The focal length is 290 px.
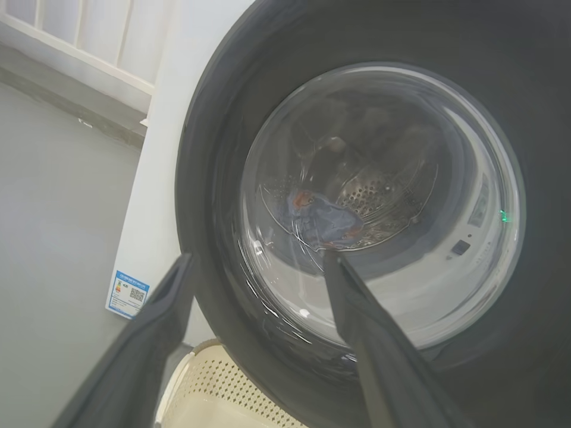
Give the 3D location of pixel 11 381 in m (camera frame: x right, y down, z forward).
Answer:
(-0.429, 0.263, 0.395)

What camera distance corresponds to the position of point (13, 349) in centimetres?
43.2

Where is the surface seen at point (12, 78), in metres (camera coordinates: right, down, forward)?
(-0.983, -0.495, 0.963)

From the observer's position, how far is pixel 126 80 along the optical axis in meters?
1.06

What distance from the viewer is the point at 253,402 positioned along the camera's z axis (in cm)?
53.9

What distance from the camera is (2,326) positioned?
0.45m

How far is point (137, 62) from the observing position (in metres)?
1.03

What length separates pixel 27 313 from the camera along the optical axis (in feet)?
1.60

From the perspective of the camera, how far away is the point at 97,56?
3.356ft

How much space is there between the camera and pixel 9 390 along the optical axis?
1.263 feet

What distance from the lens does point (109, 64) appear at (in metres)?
1.03
